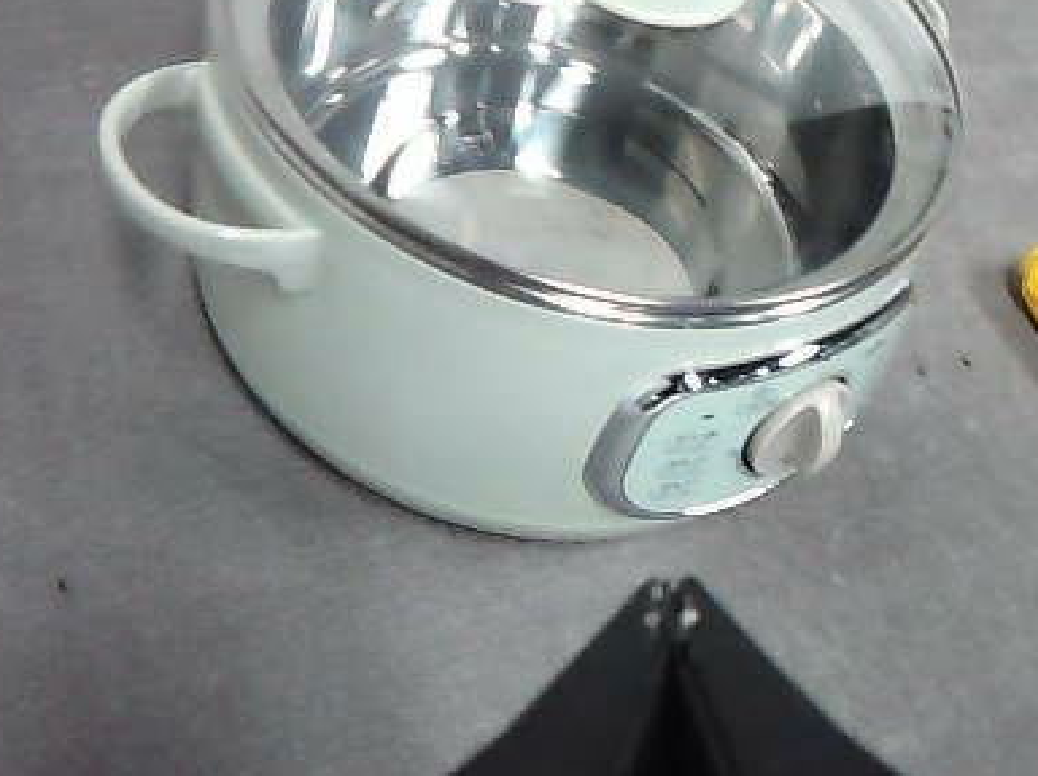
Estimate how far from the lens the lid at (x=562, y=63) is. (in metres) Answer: 0.482 m
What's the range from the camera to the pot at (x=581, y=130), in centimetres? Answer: 50.6 cm
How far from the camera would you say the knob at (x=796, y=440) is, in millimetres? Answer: 376 mm
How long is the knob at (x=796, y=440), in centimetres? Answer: 3.8 cm
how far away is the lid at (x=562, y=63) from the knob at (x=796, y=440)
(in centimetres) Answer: 19.6 cm
